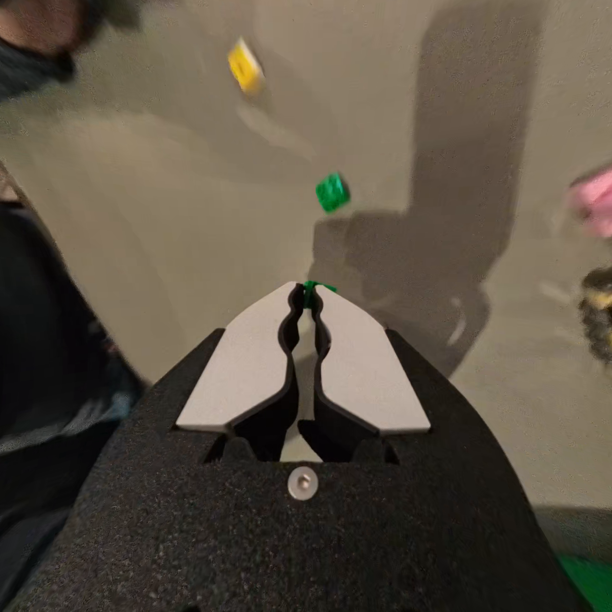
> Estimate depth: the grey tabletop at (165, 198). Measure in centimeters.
Around 20.3cm.
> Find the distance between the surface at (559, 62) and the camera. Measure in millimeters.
Around 110mm.
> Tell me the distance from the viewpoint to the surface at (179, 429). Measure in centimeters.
Around 6.2cm.
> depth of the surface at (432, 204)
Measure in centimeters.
Around 14.1cm.
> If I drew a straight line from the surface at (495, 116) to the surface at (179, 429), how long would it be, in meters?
Around 0.181m.
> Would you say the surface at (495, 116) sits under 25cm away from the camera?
Yes.
